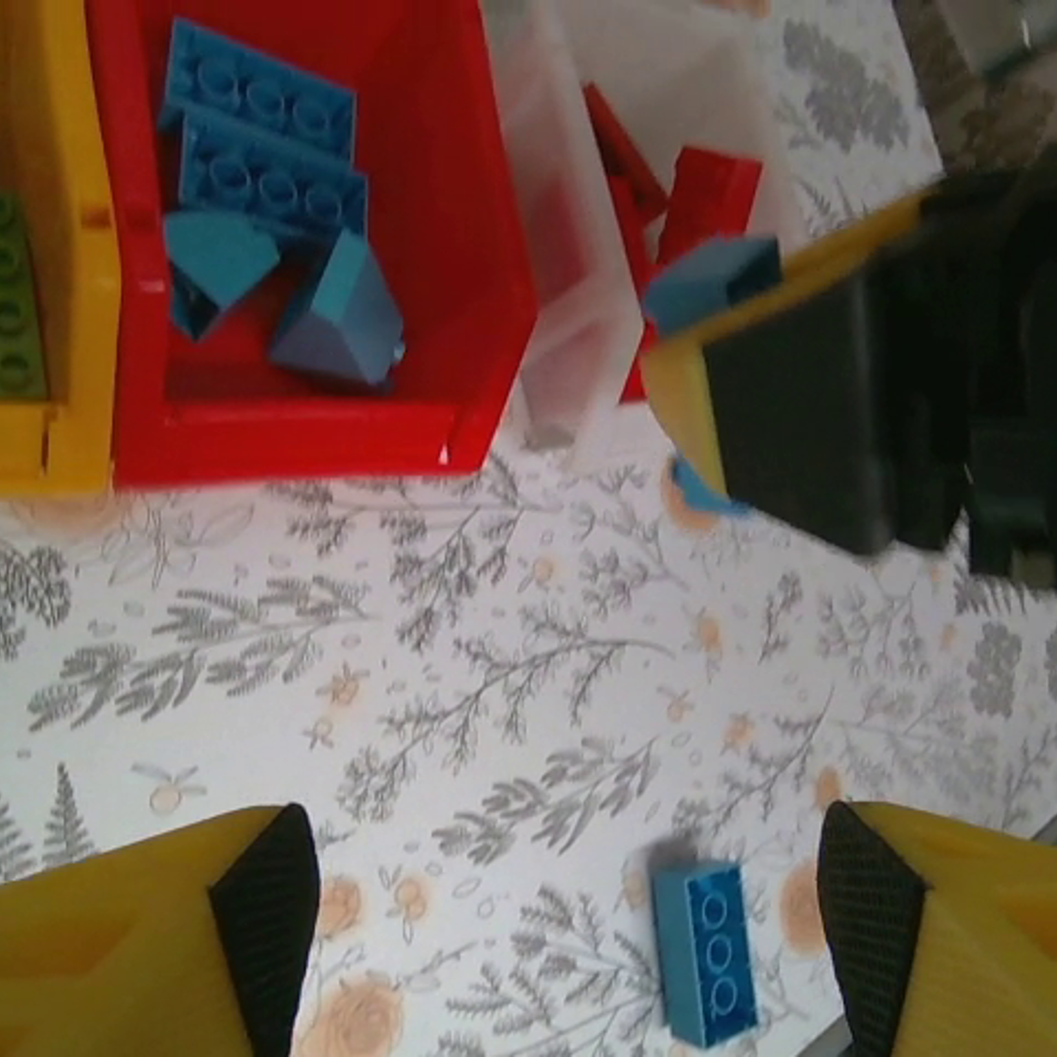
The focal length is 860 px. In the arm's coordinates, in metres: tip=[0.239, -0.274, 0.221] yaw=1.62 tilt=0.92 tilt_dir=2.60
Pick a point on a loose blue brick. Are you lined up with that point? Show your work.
Loose blue brick: pixel (703, 954)
Spot straight below the gripper: (163, 797)
Offset right in the image ≈ 0.200 m
Offset up in the image ≈ -0.065 m
Image right, in the arm's axes = (cos(yaw), sin(yaw)) = (cos(1.62), sin(1.62)) = (-0.049, 0.999)
Image up, in the arm's axes = (-sin(yaw), cos(yaw)) = (-0.999, -0.049)
Move = offset right * image right + offset up * image up = 0.200 * (-0.049, 0.999) + (-0.065) * (-0.999, -0.049) = (0.055, 0.203) m
New position = tip + move = (0.239, -0.274) + (0.055, 0.203) = (0.294, -0.071) m
Length of the move = sqrt(0.055^2 + 0.203^2) = 0.210 m
Lined up (within 0.02 m)? 0.210 >= 0.02, so no
